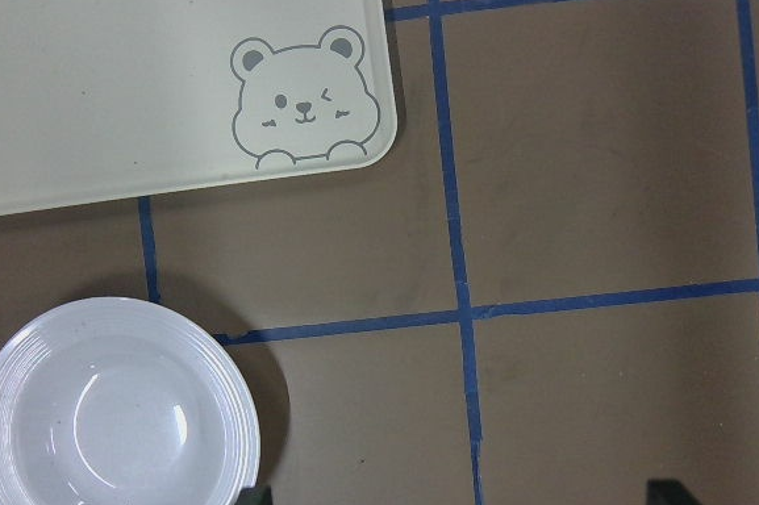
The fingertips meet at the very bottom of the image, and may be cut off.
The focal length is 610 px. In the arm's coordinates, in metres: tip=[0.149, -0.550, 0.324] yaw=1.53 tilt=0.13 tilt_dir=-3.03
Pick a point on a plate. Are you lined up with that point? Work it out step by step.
Plate: pixel (120, 454)
Spot straight below the gripper: (435, 354)
Error right in the picture ≈ -0.257 m
Error up in the picture ≈ -0.078 m
Picture right, in the arm's axes = (cos(yaw), sin(yaw)) = (cos(1.53), sin(1.53)) = (0.041, 0.999)
Picture up, in the arm's axes = (-sin(yaw), cos(yaw)) = (-0.999, 0.041)
Move = error right × picture right + error up × picture up = -0.257 × (0.041, 0.999) + (-0.078) × (-0.999, 0.041) = (0.067, -0.260) m
New position = tip + move = (0.149, -0.550) + (0.067, -0.260) = (0.216, -0.810) m
Length of the move = √(0.067² + (-0.260)²) = 0.268 m
Lined up (within 0.02 m)? 0.268 ≥ 0.02, so no
